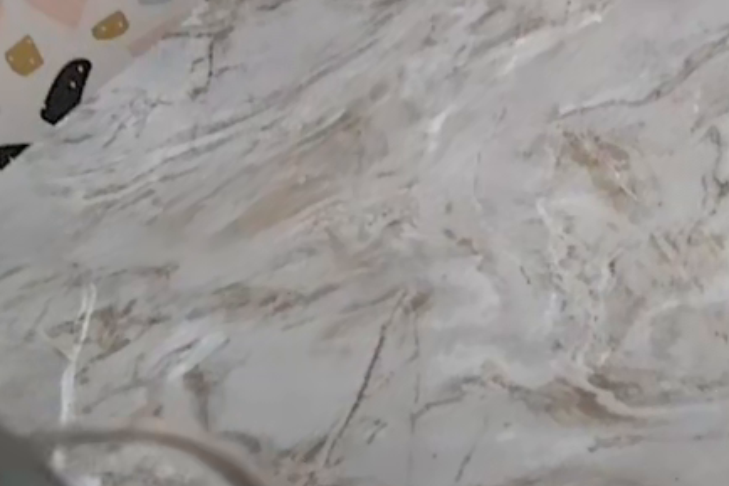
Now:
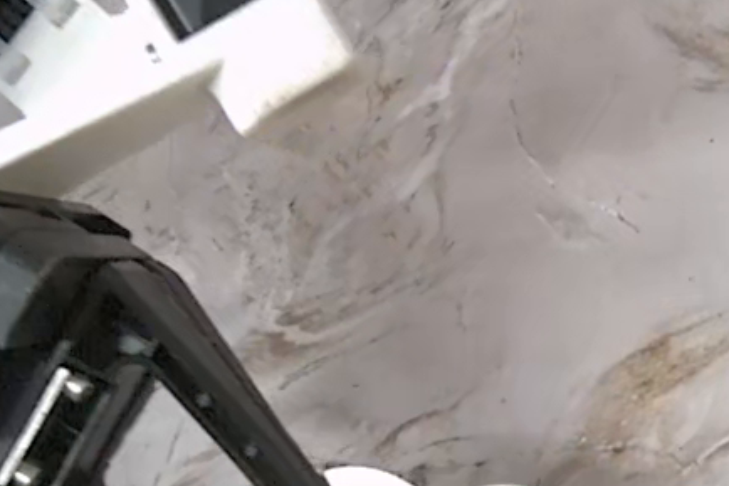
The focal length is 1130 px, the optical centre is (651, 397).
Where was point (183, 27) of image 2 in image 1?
moved
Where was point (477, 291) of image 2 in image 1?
out of view
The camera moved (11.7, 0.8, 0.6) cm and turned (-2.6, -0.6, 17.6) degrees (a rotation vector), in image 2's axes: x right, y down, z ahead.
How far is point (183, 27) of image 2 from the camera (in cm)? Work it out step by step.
Same point in image 1: it moved, so can't triangulate
Estimated depth ≈ 23.2 cm
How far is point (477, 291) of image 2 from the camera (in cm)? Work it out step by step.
Same point in image 1: out of view, so can't triangulate
Estimated depth ≈ 38.1 cm
